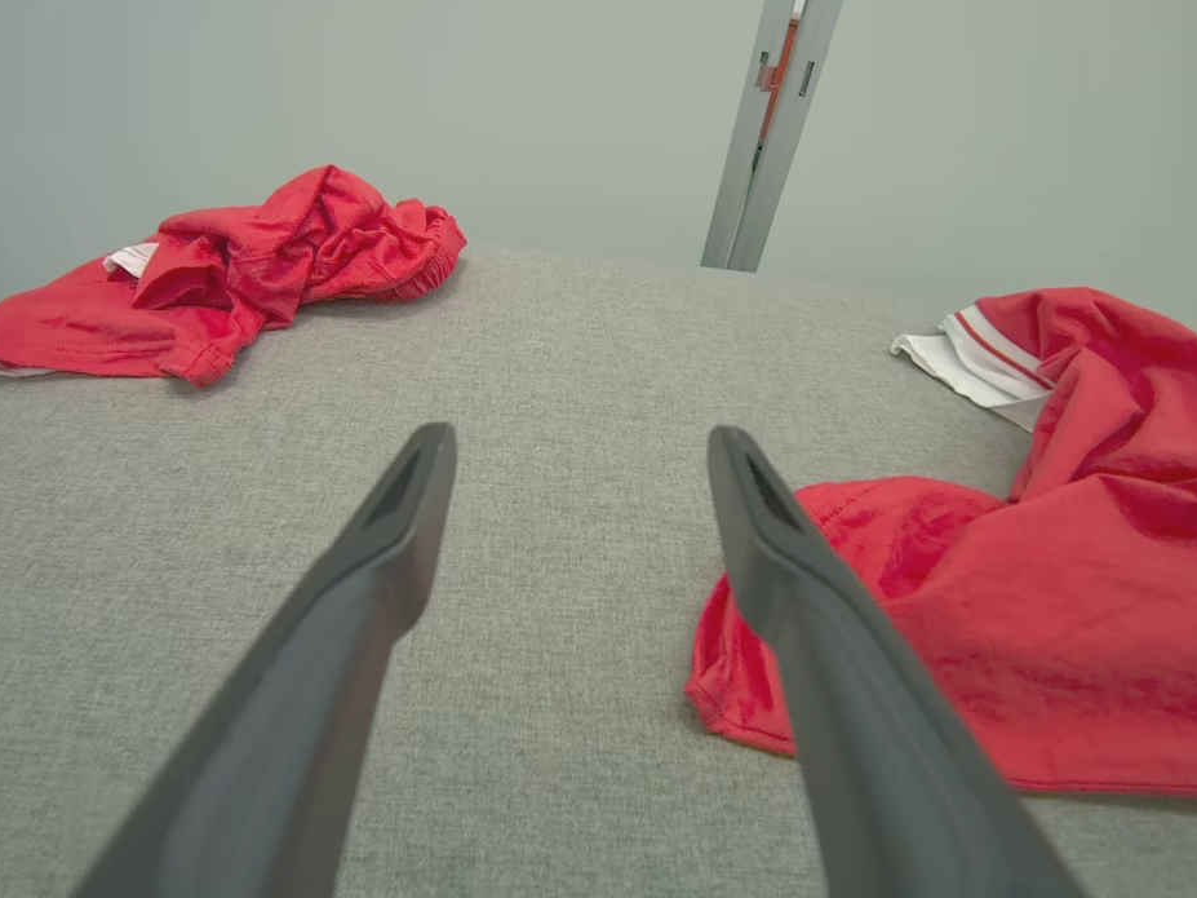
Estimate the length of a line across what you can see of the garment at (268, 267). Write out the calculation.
Real span ~ 22.4 cm
Edges: (14, 374), (420, 204)
Span in the image = sqrt((420 - 14)**2 + (374 - 204)**2) = 440 px
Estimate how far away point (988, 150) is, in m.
0.729
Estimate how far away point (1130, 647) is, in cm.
19.0
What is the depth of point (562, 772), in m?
0.178
